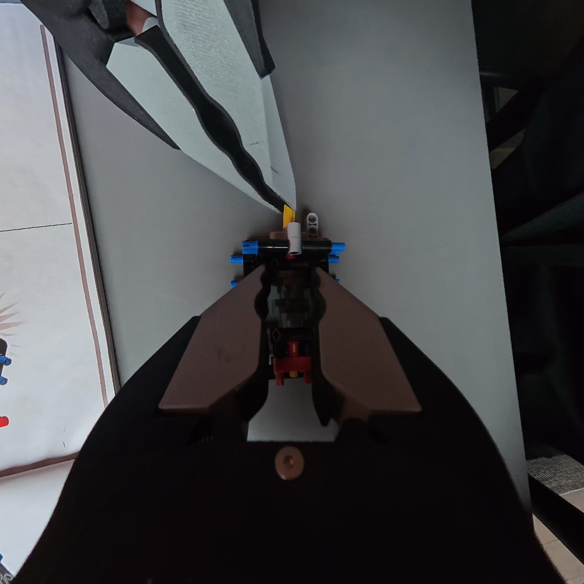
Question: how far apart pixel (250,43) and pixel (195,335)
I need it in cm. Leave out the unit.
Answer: 10.7

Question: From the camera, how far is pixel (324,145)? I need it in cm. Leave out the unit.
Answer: 17.6

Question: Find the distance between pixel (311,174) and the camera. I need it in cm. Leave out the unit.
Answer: 17.4

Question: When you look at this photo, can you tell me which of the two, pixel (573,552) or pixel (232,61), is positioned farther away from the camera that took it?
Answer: pixel (573,552)

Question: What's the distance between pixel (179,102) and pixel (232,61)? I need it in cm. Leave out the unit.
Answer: 3.3

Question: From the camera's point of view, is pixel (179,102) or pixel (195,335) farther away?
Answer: pixel (179,102)

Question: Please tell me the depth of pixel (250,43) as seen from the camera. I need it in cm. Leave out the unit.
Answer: 8.9

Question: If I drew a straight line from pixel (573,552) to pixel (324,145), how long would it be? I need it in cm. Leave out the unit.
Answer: 52.1

